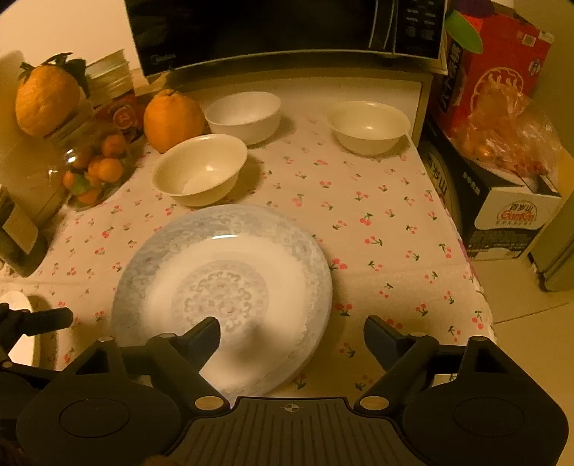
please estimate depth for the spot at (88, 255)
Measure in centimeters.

That's 27.8 cm.

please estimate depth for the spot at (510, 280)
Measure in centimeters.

That's 54.7 cm.

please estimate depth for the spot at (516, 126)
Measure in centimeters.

That's 39.1 cm.

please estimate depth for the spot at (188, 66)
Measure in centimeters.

That's 34.1 cm.

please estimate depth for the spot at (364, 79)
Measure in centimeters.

That's 40.3 cm.

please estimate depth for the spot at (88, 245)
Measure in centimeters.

That's 28.8 cm.

